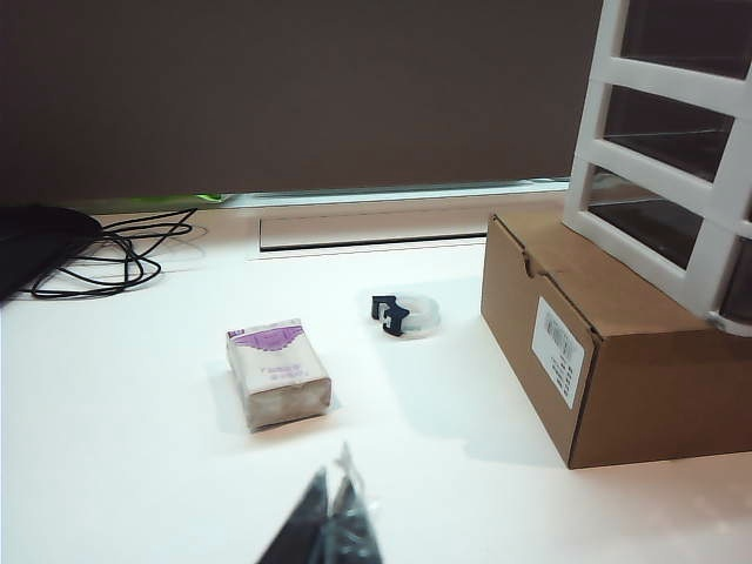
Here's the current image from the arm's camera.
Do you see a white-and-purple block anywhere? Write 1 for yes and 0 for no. 1
